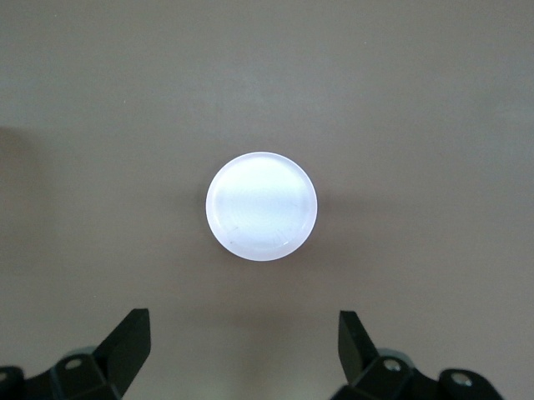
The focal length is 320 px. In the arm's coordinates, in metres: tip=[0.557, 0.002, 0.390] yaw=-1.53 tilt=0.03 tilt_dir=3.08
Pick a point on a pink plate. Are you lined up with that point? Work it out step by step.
Pink plate: at (261, 206)
Spot straight below the gripper: (261, 202)
Gap right in the picture ≈ 0.000 m
Gap up in the picture ≈ -0.007 m
Picture right, in the arm's axes = (cos(yaw), sin(yaw)) = (cos(-1.53), sin(-1.53)) = (0.041, -0.999)
Picture up, in the arm's axes = (-sin(yaw), cos(yaw)) = (0.999, 0.041)
Move = gap right · picture right + gap up · picture up = 0.000 · (0.041, -0.999) + (-0.007) · (0.999, 0.041) = (-0.007, 0.000) m
Target = tip + move = (0.557, 0.002) + (-0.007, 0.000) = (0.550, 0.002) m
Distance to move = √((-0.007)² + 0.000²) = 0.007 m
Lined up (within 0.02 m)? 0.007 < 0.02, so yes
